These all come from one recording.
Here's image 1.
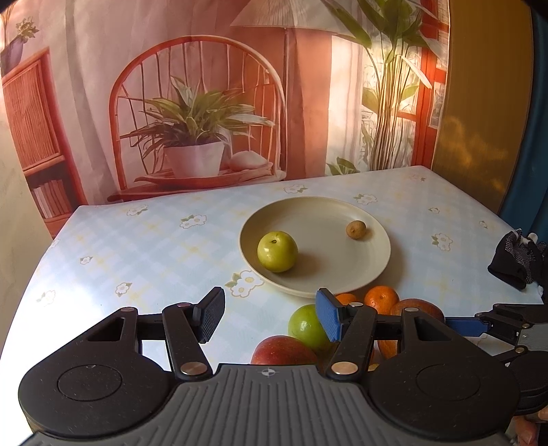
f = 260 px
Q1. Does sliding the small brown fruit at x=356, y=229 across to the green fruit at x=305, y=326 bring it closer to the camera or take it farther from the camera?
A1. Closer.

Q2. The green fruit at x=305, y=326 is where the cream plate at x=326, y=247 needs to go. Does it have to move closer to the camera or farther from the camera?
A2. Closer.

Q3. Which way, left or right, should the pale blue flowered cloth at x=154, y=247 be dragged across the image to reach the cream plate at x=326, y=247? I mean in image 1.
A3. Right.

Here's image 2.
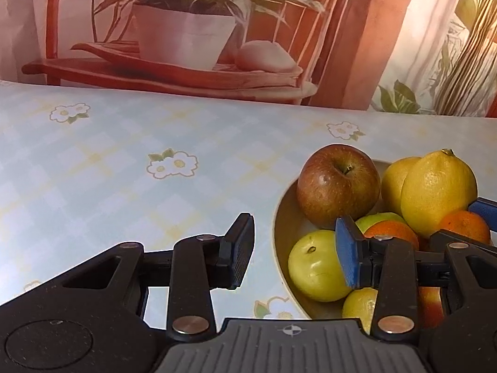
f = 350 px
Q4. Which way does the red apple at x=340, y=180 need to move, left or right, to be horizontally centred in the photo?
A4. Left.

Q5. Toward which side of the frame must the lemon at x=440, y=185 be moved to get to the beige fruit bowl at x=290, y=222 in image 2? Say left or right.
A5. Left.

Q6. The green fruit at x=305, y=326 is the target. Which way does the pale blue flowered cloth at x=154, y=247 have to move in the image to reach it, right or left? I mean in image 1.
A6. Right.

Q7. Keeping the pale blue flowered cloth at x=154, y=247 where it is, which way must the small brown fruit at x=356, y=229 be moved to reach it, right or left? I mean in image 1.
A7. Left.

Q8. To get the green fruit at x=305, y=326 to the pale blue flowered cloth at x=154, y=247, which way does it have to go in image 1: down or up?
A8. Up.

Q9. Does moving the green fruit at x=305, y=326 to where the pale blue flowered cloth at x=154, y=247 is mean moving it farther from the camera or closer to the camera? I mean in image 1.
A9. Farther.

